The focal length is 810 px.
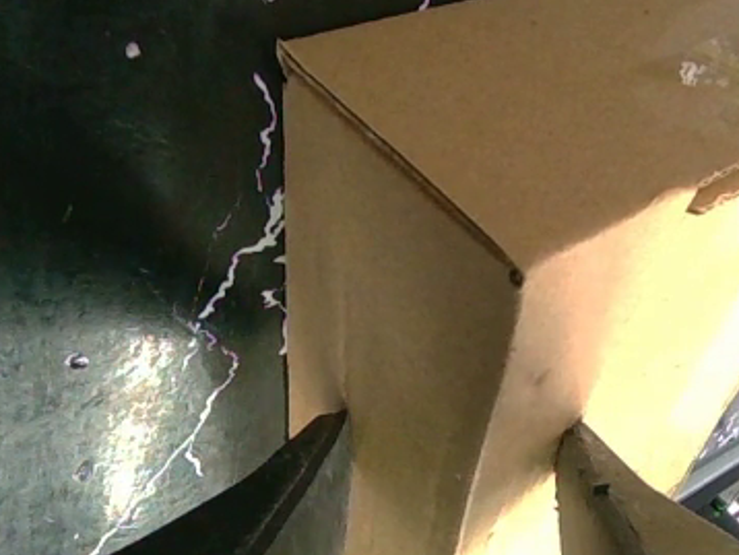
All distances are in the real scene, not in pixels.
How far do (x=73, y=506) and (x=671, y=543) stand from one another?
10.7 cm

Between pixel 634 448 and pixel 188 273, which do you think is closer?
pixel 188 273

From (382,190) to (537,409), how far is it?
38 millimetres

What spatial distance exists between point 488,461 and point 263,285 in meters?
0.05

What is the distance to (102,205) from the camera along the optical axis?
0.11 m

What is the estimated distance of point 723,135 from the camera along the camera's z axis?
0.10m

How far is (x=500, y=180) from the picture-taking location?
93 mm

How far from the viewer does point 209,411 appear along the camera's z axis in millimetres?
153

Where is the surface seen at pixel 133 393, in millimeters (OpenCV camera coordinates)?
(-39, 19, 137)

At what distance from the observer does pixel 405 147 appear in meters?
0.10

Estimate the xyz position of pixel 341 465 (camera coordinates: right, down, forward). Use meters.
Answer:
(-0.004, 0.030, 0.130)

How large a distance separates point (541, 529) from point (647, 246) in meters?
0.07

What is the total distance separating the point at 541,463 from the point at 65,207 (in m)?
0.08

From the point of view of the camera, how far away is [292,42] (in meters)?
0.11

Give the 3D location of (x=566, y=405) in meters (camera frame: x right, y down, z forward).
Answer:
(0.030, 0.019, 0.118)

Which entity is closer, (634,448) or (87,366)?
(87,366)

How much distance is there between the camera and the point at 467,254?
0.09 m

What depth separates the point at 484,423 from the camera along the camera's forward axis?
0.10 m

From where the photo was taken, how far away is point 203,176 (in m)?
0.12

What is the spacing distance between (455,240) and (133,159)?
46 millimetres

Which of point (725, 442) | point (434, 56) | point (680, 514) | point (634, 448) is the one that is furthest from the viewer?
point (725, 442)

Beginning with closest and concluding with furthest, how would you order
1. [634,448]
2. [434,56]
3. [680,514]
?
[680,514] < [434,56] < [634,448]

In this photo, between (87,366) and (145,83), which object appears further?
(87,366)
